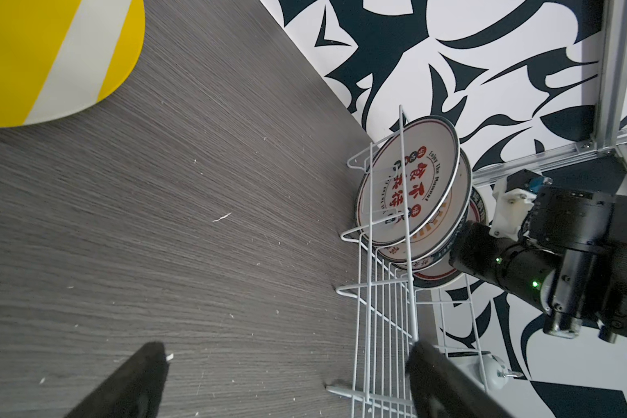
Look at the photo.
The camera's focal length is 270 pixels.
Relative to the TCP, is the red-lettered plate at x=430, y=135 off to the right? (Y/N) Y
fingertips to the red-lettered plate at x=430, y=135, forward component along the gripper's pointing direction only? about 346 mm
